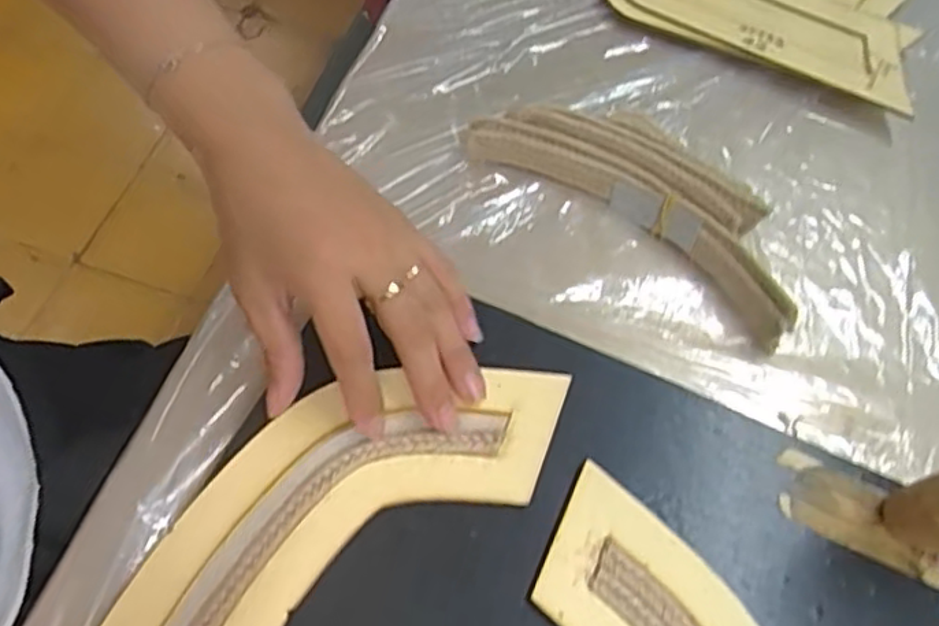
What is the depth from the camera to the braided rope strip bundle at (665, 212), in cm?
42.4
